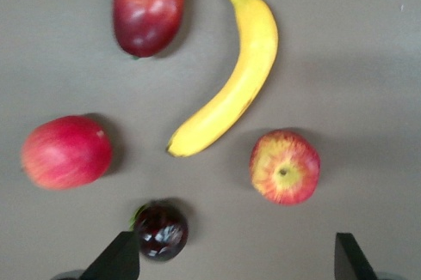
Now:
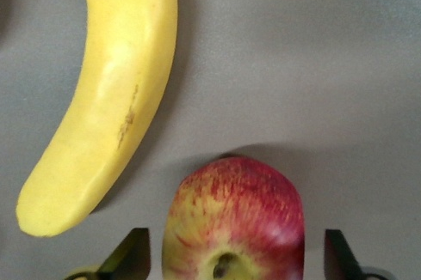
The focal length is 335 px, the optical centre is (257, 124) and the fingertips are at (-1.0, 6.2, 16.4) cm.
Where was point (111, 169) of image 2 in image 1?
[229, 125]
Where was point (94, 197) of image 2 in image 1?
[216, 137]
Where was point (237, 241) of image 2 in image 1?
[294, 159]
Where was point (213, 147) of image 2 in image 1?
[272, 125]
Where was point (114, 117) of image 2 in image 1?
[242, 100]
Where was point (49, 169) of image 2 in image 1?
[201, 119]
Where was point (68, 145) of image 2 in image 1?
[215, 108]
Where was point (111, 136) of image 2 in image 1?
[237, 109]
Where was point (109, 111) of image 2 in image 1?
[240, 96]
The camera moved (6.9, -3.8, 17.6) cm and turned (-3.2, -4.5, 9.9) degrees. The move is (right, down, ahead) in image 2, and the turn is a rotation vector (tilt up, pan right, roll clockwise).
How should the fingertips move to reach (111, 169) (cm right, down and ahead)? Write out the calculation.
Match in image 1: (229, 125)
Lens distortion: small
Corrected for the turn = (229, 125) rotated by (3.2, 4.5, -9.9) degrees = (254, 109)
Shift in x = 254 - 111 = 143 px
Pixels from centre = 254 - 257 = -3 px
Depth = (focal length · move right - pixels from centre · move ahead) / shift = (335 · 6.9 - (-3) · 17.6) / 143 = (2311.5 - (-52.8)) / 143 = 2364.3 / 143 = 16.5 cm
Right of the camera = (x - centre x) · depth / focal length = (111 - 257) · 16.5 / 335 = -7.2 cm
Down from the camera = (y - centre y) · depth / focal length = (169 - 124) · 16.5 / 335 = 2.2 cm
Offset = (right, down, depth) - fingertips = (-7.2, 2.2, 16.5) - (-1.0, 6.2, 16.4) = (-6.2, -4.0, 0.1) cm
Would the fingertips close on that exact spot? no
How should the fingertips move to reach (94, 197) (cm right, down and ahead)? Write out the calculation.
Match in image 1: (216, 137)
Lens distortion: small
Corrected for the turn = (216, 137) rotated by (3.2, 4.5, -9.9) degrees = (244, 123)
Shift in x = 244 - 94 = 150 px
Pixels from centre = 244 - 257 = -13 px
Depth = (focal length · move right - pixels from centre · move ahead) / shift = (335 · 6.9 - (-13) · 17.6) / 150 = (2311.5 - (-228.8)) / 150 = 2540.3 / 150 = 16.9 cm
Right of the camera = (x - centre x) · depth / focal length = (94 - 257) · 16.9 / 335 = -8.2 cm
Down from the camera = (y - centre y) · depth / focal length = (197 - 124) · 16.9 / 335 = 3.7 cm
Offset = (right, down, depth) - fingertips = (-8.2, 3.7, 16.9) - (-1.0, 6.2, 16.4) = (-7.2, -2.5, 0.5) cm
Would the fingertips close on that exact spot? no
